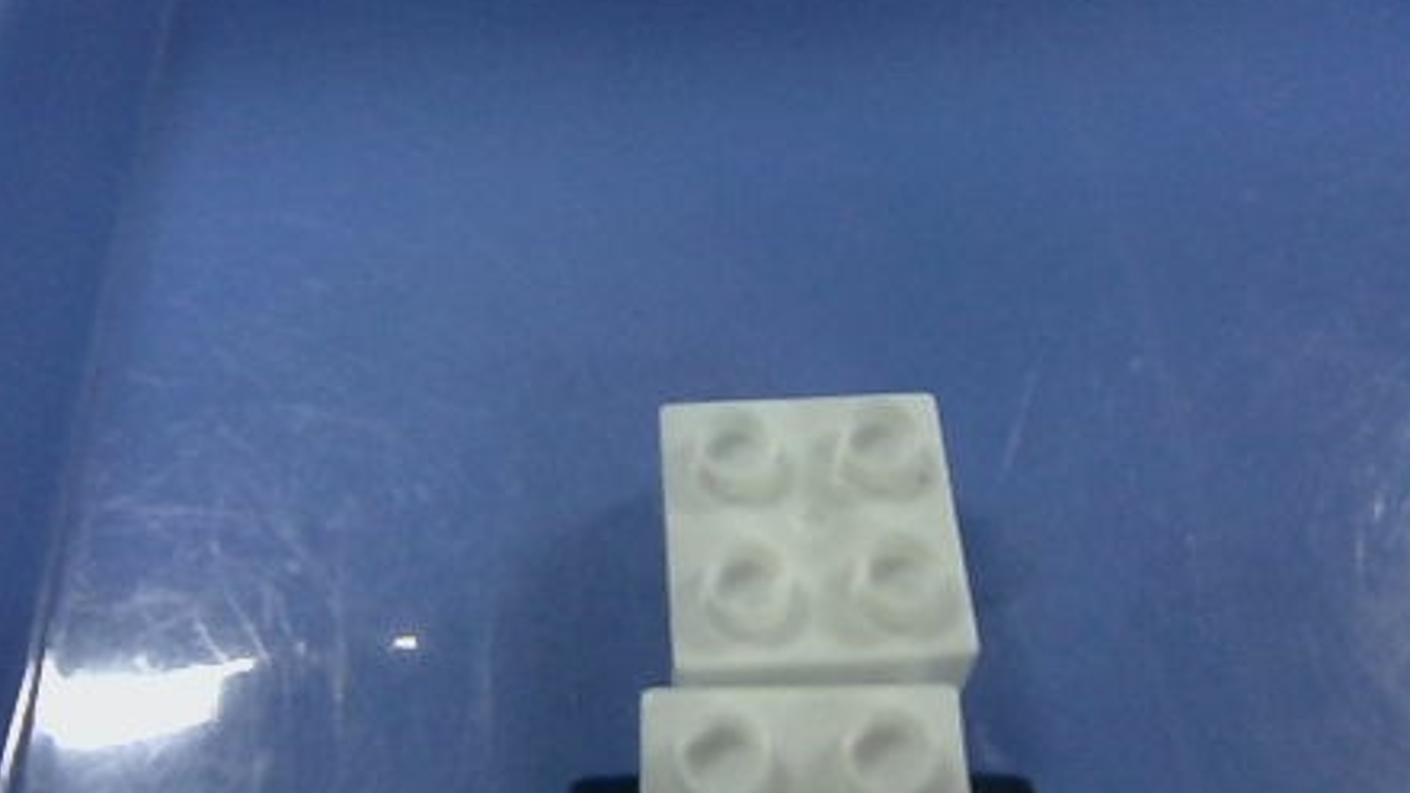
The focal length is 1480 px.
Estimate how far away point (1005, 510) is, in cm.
18.6
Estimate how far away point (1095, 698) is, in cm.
17.2
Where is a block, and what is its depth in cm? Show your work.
Pixel: (807, 510)
Endpoints: (666, 552), (956, 538)
Apparent size = √((956 − 666)² + (552 − 538)²) = 290 px
Actual size ≈ 3.2 cm
Distance from the camera = focal length × actual size ÷ apparent size = 1480 × 3.2 ÷ 290 = 16.3 cm
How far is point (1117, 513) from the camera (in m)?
0.186
